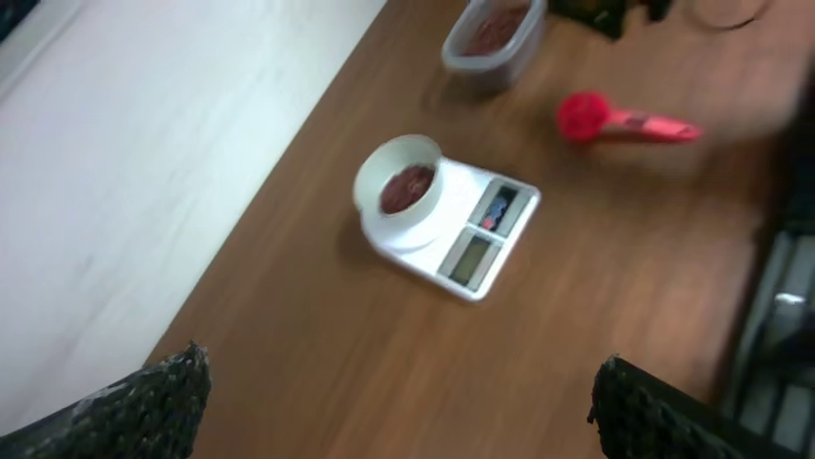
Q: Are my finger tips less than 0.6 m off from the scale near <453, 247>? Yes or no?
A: yes
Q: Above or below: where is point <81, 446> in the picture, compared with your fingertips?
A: below
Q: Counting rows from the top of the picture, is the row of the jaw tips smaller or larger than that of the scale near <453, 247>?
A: larger
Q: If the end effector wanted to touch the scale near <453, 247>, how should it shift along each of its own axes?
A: 0.056 m to the right, 0.170 m down, 0.375 m forward
